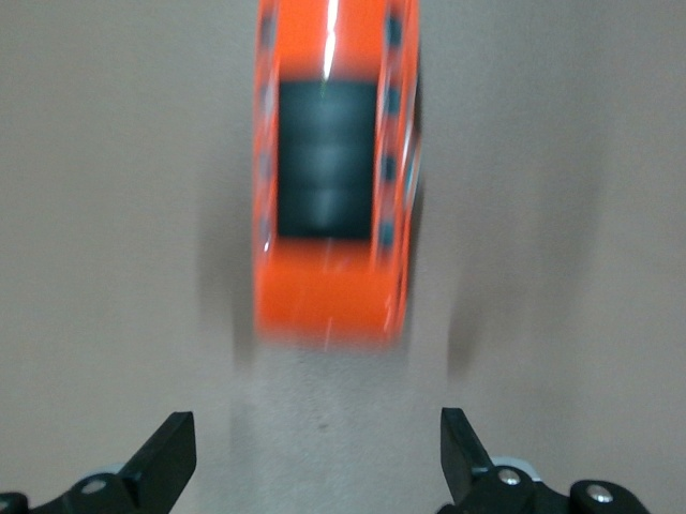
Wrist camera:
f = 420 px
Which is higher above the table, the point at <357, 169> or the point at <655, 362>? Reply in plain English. The one that's higher is the point at <357, 169>.
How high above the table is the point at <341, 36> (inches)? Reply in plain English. Relative to the table, the height of the point at <341, 36> is 1.5 inches.
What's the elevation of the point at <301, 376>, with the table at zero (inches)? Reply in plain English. Measured up from the table, the point at <301, 376> is at 0.0 inches.
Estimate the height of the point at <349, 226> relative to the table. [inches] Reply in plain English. The point at <349, 226> is 1.4 inches above the table.
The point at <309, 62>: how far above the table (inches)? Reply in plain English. Measured up from the table, the point at <309, 62> is at 1.5 inches.
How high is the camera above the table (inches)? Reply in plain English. The camera is 6.4 inches above the table.
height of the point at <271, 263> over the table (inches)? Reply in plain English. Measured up from the table, the point at <271, 263> is at 1.4 inches.
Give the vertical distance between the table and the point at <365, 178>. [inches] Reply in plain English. Measured up from the table, the point at <365, 178> is at 1.4 inches.
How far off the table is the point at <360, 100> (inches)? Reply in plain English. Measured up from the table, the point at <360, 100> is at 1.5 inches.
